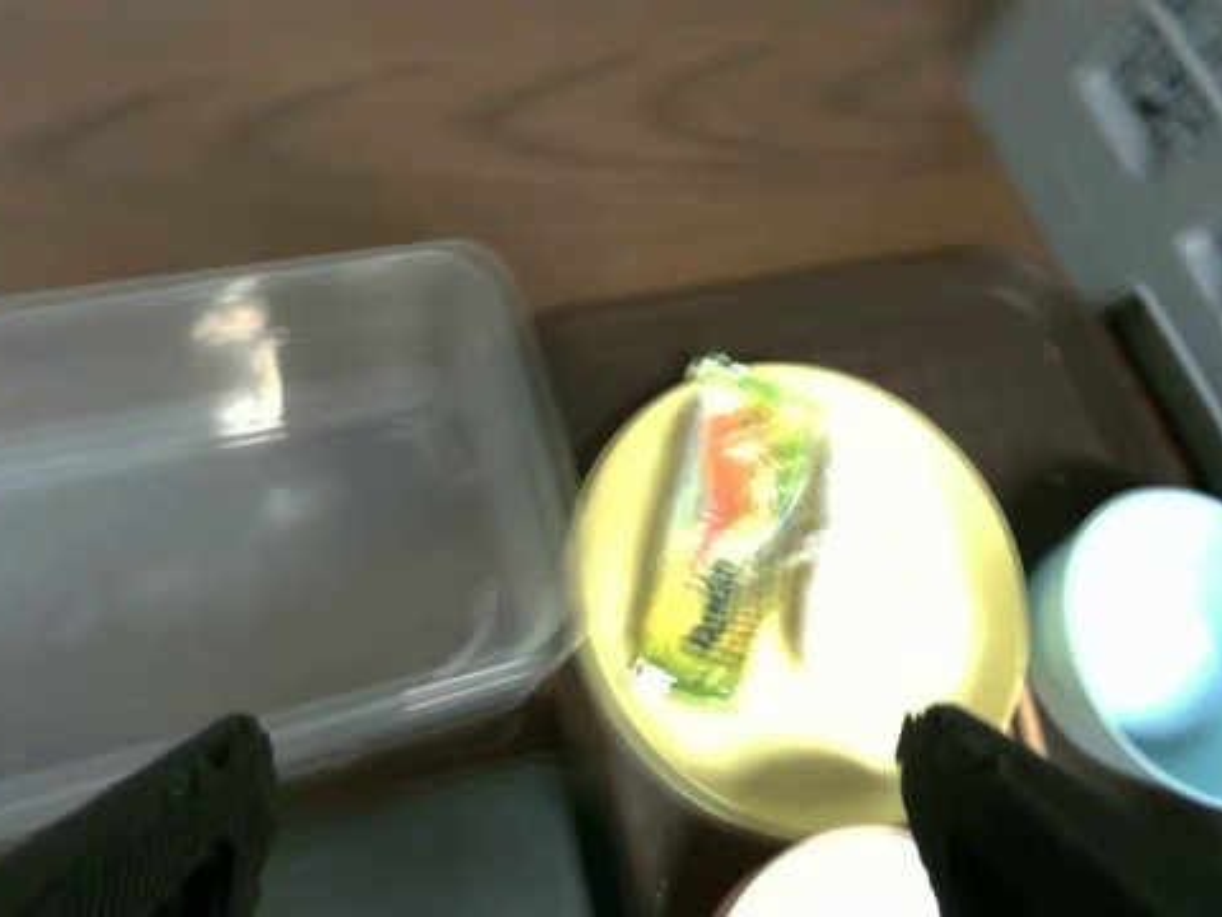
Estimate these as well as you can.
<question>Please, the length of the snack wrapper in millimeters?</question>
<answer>130</answer>
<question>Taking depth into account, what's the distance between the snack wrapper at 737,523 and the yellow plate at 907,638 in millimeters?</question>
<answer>88</answer>
